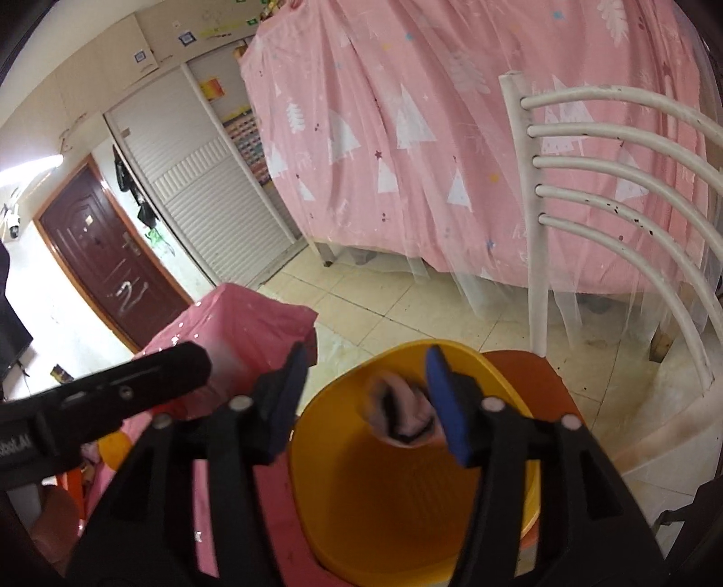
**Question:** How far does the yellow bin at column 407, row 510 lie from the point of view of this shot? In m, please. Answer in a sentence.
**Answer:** The yellow bin at column 407, row 510 lies at roughly 0.287m from the camera.

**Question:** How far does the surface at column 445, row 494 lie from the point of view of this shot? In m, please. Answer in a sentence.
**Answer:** The surface at column 445, row 494 lies at roughly 0.286m from the camera.

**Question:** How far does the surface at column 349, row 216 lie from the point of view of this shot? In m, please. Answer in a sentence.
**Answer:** The surface at column 349, row 216 lies at roughly 1.307m from the camera.

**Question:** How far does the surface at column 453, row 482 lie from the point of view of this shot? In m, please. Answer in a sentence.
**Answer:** The surface at column 453, row 482 lies at roughly 0.295m from the camera.

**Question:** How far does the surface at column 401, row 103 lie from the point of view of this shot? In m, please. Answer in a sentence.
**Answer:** The surface at column 401, row 103 lies at roughly 0.775m from the camera.

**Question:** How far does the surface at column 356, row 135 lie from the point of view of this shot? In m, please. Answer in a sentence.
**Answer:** The surface at column 356, row 135 lies at roughly 0.998m from the camera.

